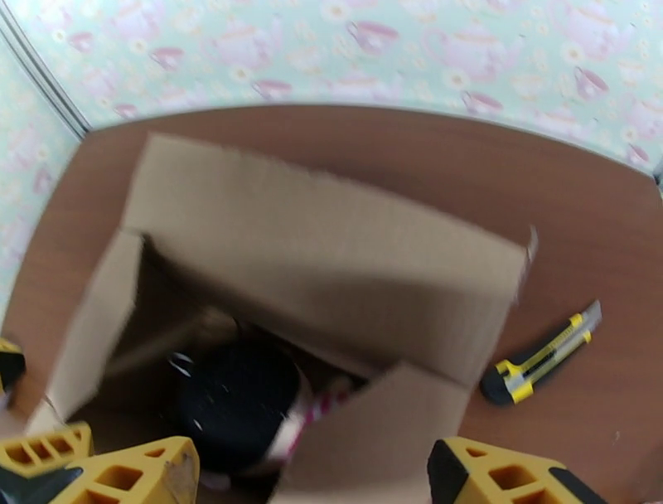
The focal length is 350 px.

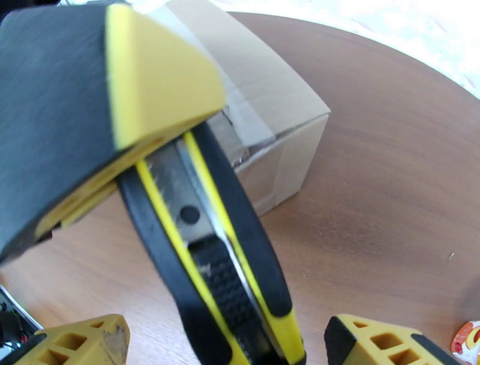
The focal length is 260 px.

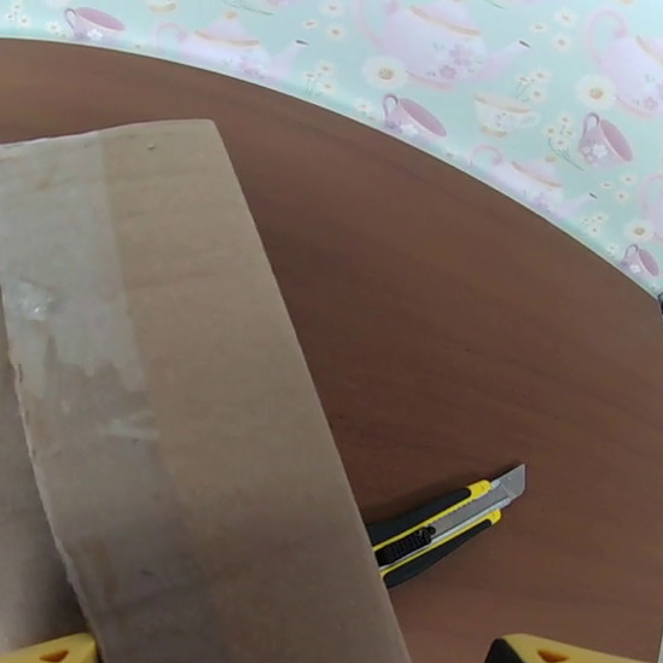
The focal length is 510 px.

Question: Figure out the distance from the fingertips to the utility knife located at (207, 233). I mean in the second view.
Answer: around 47 millimetres

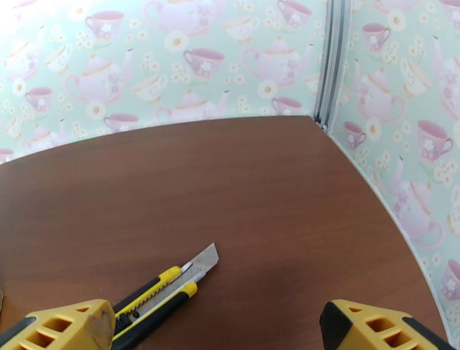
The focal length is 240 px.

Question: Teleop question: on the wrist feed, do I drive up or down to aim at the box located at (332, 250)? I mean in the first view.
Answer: up

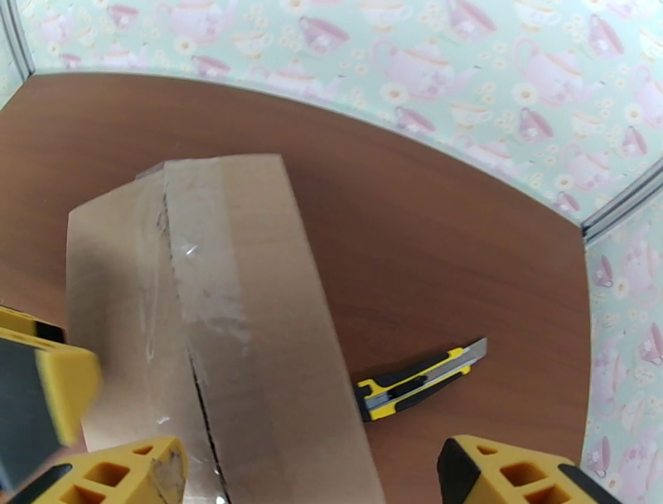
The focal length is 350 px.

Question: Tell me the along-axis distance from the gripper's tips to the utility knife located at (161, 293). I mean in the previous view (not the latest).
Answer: around 63 millimetres

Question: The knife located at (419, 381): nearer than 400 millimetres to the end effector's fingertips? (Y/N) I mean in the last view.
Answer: Y

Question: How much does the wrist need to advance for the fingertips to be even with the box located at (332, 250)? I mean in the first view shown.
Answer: around 91 millimetres

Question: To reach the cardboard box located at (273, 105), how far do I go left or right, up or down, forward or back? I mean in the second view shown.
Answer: 24 millimetres right, 70 millimetres up and 102 millimetres forward

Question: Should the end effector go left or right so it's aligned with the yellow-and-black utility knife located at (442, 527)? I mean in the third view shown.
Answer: right

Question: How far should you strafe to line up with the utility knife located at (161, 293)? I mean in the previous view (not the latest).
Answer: 51 millimetres left

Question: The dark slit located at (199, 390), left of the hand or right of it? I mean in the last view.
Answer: left

